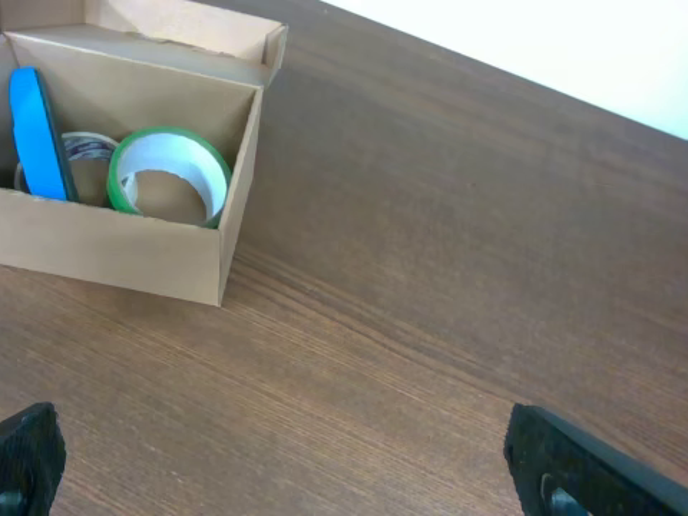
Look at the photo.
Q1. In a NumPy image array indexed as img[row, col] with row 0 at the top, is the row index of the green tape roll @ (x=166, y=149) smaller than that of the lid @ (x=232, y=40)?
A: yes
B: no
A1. B

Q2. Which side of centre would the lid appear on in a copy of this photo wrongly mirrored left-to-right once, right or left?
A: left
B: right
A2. B

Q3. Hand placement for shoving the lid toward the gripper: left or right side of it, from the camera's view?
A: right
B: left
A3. B

